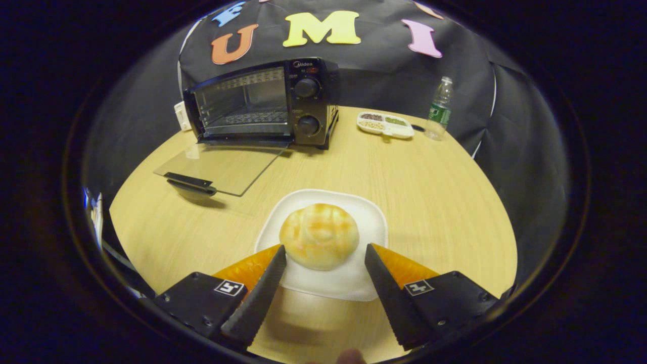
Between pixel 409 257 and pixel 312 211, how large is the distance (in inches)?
4.79

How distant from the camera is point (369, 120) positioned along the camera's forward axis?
38.0 cm

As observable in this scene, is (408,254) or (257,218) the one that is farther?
(257,218)

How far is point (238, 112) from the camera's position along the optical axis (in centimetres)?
36.9

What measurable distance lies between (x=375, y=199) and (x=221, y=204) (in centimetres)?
22.4

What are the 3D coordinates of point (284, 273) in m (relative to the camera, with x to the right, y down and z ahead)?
(-0.040, 0.100, 0.136)

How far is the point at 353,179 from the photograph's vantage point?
23.9 centimetres

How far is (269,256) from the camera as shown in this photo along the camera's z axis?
0.385 ft

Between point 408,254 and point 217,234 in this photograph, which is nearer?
point 408,254

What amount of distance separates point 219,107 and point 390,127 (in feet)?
1.491

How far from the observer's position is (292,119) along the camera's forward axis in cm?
25.5

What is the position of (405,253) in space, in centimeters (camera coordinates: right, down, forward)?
(9.0, 8.5, 14.8)

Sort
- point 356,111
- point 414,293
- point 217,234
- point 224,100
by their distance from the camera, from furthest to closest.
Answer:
point 356,111, point 224,100, point 217,234, point 414,293

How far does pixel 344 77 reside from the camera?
0.521 meters

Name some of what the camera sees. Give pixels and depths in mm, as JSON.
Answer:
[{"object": "white square plate", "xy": [371, 217], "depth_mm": 186}, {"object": "light wooden desk", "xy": [429, 202], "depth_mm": 199}, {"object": "round golden bread bun", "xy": [319, 241], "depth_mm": 134}, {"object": "black electric oven", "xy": [263, 103], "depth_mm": 408}]

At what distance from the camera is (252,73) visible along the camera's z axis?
197 millimetres

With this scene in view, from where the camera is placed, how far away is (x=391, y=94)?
54.1 cm

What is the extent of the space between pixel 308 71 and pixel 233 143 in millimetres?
224
